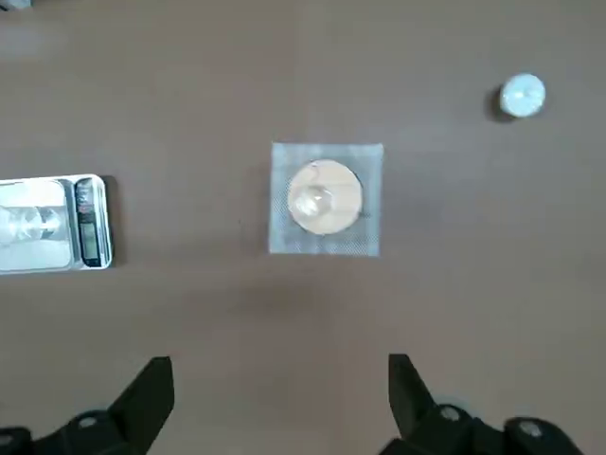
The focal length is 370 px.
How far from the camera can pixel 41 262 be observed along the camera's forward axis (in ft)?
1.861

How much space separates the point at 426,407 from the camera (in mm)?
106

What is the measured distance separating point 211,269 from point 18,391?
424mm

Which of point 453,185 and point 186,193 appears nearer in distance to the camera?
point 453,185

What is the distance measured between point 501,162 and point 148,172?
52.1cm

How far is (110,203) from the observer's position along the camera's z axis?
583 millimetres

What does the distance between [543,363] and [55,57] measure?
87.0 centimetres

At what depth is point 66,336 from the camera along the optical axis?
2.022 feet

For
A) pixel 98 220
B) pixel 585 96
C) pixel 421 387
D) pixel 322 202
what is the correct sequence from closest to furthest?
pixel 421 387 → pixel 322 202 → pixel 585 96 → pixel 98 220

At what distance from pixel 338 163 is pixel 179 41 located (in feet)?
1.097

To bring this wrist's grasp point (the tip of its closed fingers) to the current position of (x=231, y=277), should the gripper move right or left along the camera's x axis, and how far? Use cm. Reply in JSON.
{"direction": "left", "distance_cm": 10.5}

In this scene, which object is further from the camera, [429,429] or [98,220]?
[98,220]

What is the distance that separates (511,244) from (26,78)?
0.782m

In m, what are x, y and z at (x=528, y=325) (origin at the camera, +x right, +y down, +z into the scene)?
(0.322, 0.138, 0.521)

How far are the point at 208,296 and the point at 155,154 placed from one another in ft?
0.771

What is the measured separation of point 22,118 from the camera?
58.7cm

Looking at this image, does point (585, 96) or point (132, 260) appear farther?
point (132, 260)

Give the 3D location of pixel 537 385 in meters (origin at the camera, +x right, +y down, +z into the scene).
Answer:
(0.338, 0.227, 0.528)

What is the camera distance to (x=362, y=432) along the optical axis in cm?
56.8

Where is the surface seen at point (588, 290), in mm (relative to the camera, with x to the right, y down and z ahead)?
(396, 86, 507)

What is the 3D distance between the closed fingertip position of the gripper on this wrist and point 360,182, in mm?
289

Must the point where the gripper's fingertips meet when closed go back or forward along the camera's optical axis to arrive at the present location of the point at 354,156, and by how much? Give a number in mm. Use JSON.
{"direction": "forward", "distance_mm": 256}

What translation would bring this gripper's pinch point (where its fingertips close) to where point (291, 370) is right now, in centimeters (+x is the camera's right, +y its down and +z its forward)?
(-1.2, 16.6, 41.7)

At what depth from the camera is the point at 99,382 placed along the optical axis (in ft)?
2.024

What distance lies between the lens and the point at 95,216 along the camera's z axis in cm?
56.6

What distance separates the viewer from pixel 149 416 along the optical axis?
11.9cm

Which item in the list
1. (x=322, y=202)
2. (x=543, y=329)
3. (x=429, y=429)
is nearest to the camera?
(x=429, y=429)
